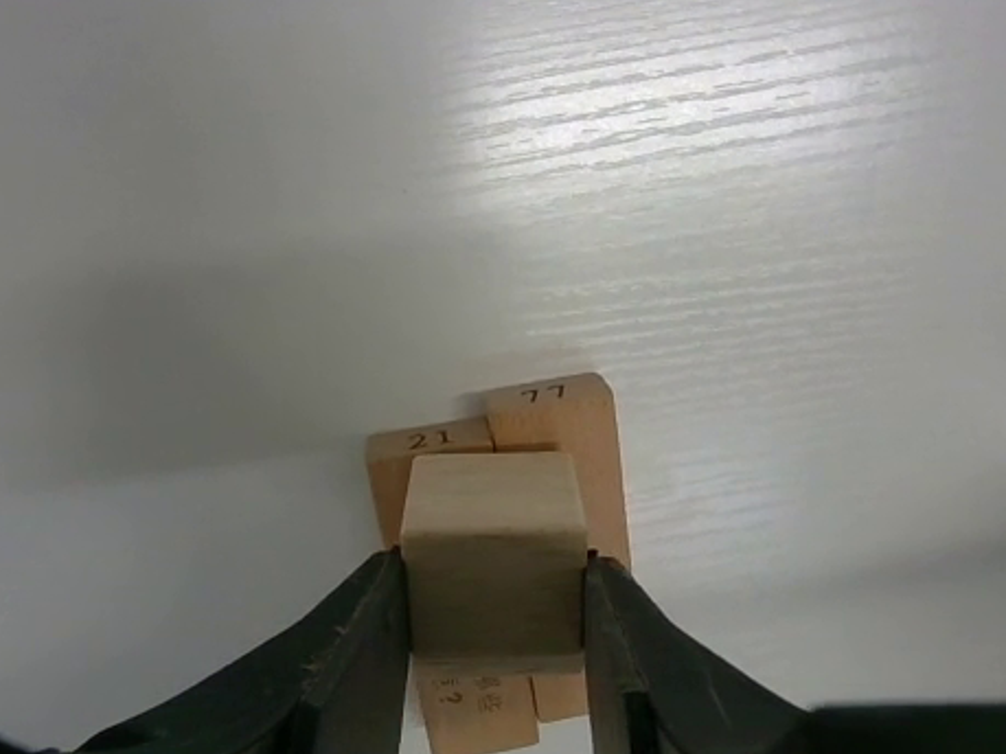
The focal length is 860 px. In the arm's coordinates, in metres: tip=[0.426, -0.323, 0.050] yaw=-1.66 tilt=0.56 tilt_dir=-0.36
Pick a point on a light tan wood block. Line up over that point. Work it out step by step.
Light tan wood block: at (494, 540)
Going straight down, the gripper lands at: (495, 570)
Error right in the image: about -0.001 m
Error up in the image: about 0.011 m
Image right, in the arm's axes = (cos(yaw), sin(yaw)) = (cos(-1.66), sin(-1.66)) = (-0.089, -0.996)
Image up, in the arm's axes = (-sin(yaw), cos(yaw)) = (0.996, -0.089)
Move = error right * image right + error up * image up = -0.001 * (-0.089, -0.996) + 0.011 * (0.996, -0.089) = (0.011, 0.000) m
New position = tip + move = (0.426, -0.323) + (0.011, 0.000) = (0.437, -0.323) m
Distance to move = sqrt(0.011^2 + 0.000^2) = 0.011 m
Lined up before the move (within 0.02 m)? 0.011 < 0.02, so yes
